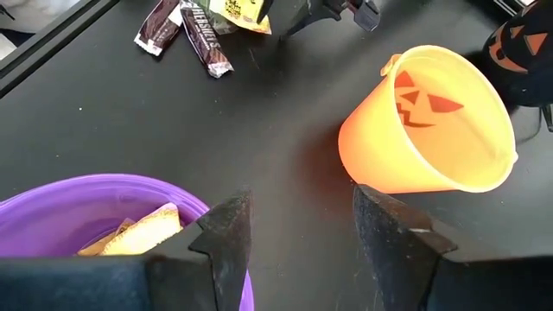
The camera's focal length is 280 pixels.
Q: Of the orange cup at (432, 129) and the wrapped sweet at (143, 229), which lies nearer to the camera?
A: The wrapped sweet is closer to the camera.
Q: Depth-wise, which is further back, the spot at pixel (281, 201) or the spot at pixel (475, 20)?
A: The spot at pixel (475, 20) is deeper.
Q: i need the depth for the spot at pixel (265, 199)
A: The camera is 0.291 m from the spot at pixel (265, 199).
